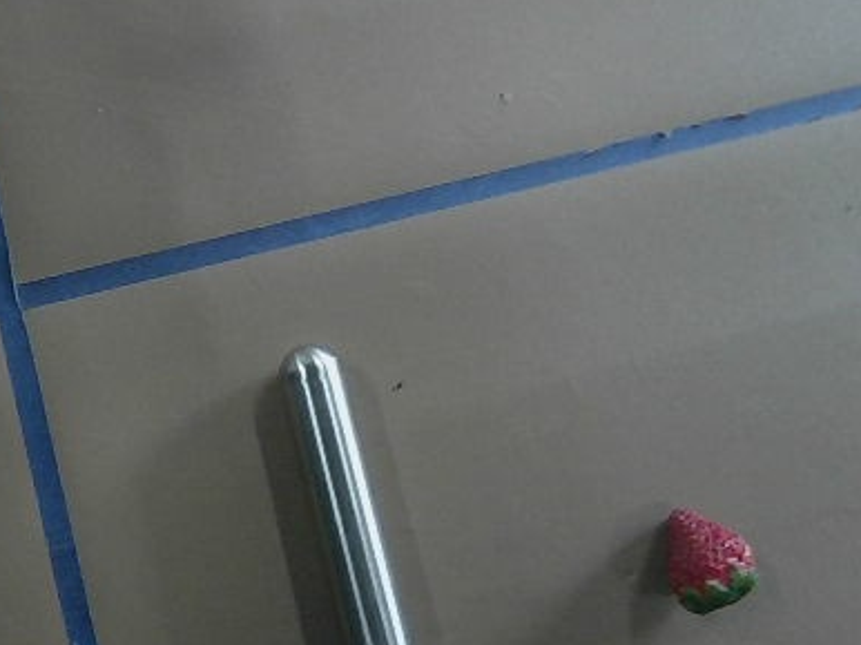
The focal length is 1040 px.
the strawberry at 708,556 width (real) ... 0.029 metres
